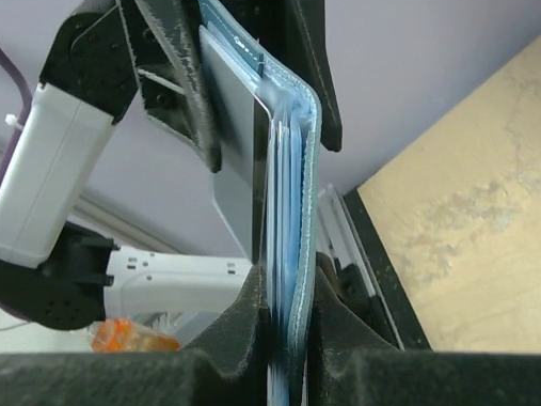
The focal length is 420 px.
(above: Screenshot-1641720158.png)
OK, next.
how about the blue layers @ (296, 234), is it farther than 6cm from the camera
yes
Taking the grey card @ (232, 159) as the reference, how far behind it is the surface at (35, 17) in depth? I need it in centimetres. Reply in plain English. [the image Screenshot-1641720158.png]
The depth of the surface at (35, 17) minus the depth of the grey card @ (232, 159) comes out to 40.4cm.
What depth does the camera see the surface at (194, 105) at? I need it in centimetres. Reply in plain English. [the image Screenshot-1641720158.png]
The depth of the surface at (194, 105) is 16.7cm.
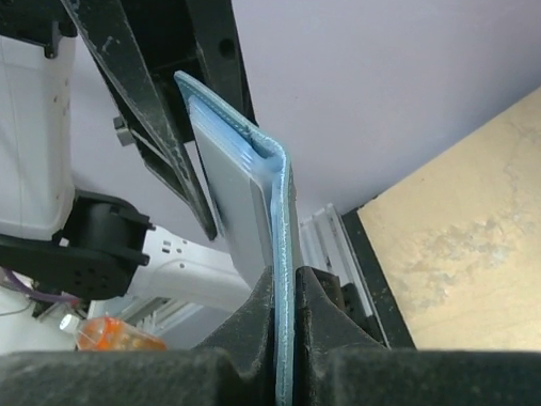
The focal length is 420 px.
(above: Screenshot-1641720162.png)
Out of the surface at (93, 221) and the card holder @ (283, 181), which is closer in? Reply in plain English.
Of the surface at (93, 221) and the card holder @ (283, 181), nearest the camera position is the card holder @ (283, 181).
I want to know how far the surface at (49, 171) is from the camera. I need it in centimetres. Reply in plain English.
The surface at (49, 171) has a depth from the camera of 34.2cm.
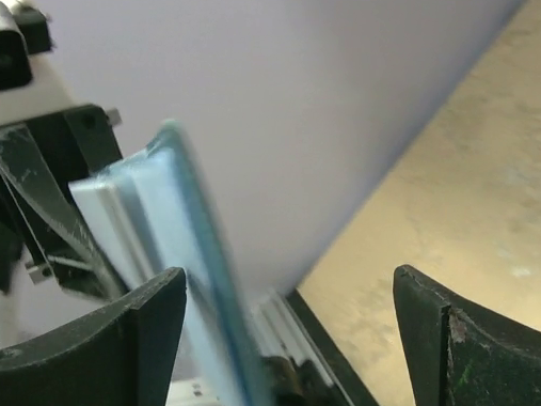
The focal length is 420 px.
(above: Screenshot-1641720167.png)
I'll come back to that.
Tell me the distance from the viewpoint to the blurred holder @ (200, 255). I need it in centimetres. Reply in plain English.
From the viewpoint of this photo, the blurred holder @ (200, 255) is 13.3cm away.
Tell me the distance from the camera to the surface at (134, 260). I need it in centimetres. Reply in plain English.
The surface at (134, 260) has a depth from the camera of 19.0cm.
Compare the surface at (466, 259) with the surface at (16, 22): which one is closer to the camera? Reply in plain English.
Of the surface at (466, 259) and the surface at (16, 22), the shallower in depth is the surface at (16, 22).
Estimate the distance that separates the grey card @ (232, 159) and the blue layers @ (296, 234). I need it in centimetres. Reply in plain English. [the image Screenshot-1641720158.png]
The estimated distance from the blue layers @ (296, 234) to the grey card @ (232, 159) is 7.2cm.
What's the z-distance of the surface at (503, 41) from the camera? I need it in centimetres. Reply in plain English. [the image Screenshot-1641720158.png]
The z-distance from the camera to the surface at (503, 41) is 62.9cm.
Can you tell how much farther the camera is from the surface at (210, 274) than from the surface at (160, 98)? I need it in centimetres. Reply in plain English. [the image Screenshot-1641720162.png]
The range offset of the surface at (210, 274) beyond the surface at (160, 98) is 25.2cm.
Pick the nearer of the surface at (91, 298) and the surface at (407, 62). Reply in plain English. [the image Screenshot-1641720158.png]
Between the surface at (407, 62) and the surface at (91, 298), the nearer to the camera turns out to be the surface at (91, 298).
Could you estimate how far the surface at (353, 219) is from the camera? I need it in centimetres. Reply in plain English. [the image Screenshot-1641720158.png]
The surface at (353, 219) lies at roughly 69.9cm from the camera.
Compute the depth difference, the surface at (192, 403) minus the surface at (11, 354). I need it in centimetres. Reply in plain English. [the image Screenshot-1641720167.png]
How much farther the surface at (192, 403) is than the surface at (11, 354) from the camera: 40.3cm.
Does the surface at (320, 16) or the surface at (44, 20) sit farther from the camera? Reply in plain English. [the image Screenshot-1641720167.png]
Of the surface at (320, 16) and the surface at (44, 20), the one sitting further away is the surface at (320, 16).
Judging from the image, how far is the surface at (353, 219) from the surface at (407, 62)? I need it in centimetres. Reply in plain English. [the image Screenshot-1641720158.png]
The distance separating the surface at (353, 219) and the surface at (407, 62) is roughly 25.8cm.
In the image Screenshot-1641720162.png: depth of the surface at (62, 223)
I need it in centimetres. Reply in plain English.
The z-distance from the camera to the surface at (62, 223) is 38.9cm.
